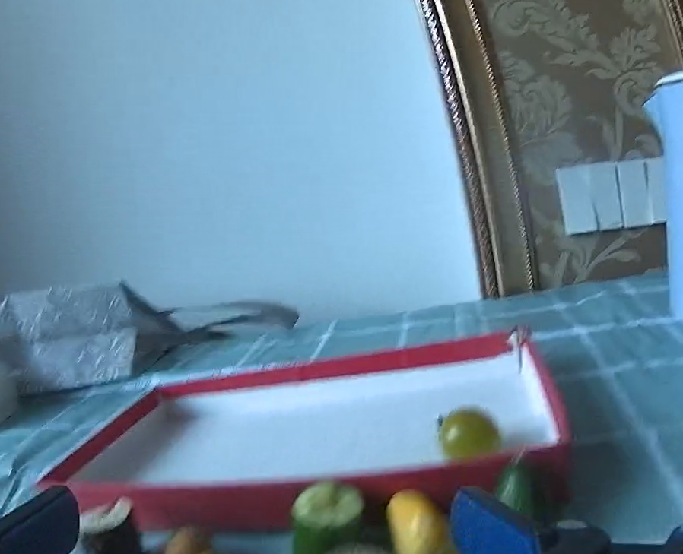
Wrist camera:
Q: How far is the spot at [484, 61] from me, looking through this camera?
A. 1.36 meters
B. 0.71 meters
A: B
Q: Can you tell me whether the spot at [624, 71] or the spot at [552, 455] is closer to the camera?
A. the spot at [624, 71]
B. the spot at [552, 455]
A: B
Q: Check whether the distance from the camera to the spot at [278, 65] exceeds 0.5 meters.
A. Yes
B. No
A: A
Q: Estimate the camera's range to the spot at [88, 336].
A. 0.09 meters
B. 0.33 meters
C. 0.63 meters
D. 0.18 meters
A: C
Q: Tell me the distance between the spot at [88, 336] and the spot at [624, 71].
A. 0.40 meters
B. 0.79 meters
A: B
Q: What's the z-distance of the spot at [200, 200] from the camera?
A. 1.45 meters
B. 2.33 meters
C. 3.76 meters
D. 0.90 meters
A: D
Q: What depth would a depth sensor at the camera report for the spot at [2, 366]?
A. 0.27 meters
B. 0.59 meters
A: B
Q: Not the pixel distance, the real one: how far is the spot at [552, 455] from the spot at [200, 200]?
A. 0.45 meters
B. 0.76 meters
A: B
